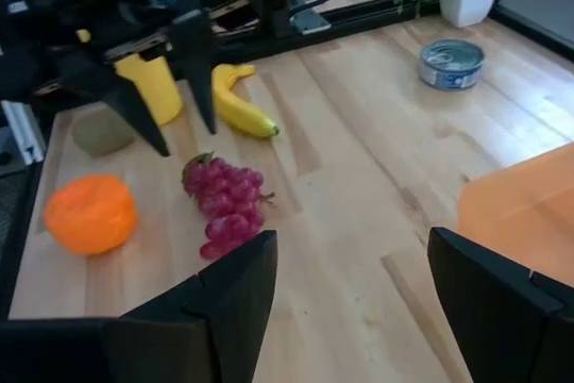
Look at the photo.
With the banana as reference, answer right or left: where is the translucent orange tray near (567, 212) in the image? Right
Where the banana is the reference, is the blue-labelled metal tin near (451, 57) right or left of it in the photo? Right
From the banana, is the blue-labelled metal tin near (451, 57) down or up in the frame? Up
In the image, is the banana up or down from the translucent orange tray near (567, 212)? Up
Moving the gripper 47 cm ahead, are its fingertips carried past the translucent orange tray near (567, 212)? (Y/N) Y
